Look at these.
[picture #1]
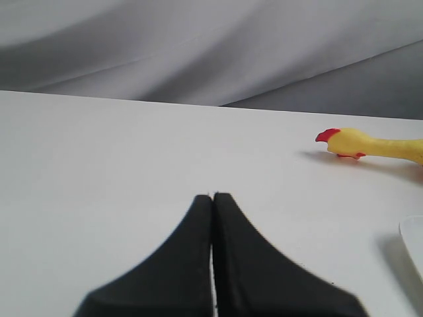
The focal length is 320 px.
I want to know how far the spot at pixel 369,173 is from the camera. 45.0 cm
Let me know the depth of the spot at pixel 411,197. 40.9 cm
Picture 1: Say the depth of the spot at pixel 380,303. 28.0 cm
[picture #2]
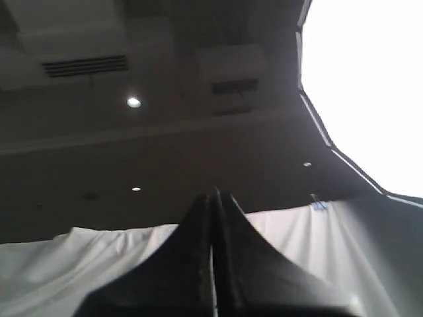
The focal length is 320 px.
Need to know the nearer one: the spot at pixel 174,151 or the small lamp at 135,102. The small lamp at 135,102
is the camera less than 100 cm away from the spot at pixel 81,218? No
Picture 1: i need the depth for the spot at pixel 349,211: 38.0 cm
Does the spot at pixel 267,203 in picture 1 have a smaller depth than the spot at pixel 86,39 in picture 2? Yes
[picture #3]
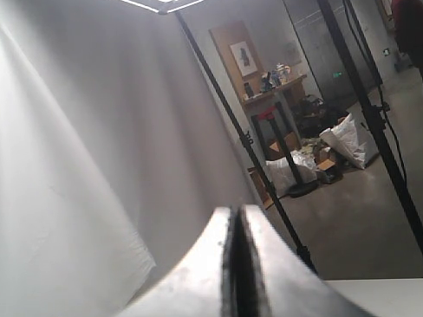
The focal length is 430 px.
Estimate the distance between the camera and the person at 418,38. 325.2 cm
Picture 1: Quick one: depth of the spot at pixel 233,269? 6.9 cm
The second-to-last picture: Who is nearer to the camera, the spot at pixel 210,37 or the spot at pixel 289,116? The spot at pixel 210,37
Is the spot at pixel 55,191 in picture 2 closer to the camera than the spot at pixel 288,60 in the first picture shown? No
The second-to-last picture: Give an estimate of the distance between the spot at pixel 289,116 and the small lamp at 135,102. 82.9 cm
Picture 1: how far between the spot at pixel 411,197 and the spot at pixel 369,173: 5.8 cm
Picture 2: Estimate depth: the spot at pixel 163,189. 219.7 cm
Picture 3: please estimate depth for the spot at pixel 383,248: 215.0 cm
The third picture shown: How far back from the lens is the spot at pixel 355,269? 208.8 cm
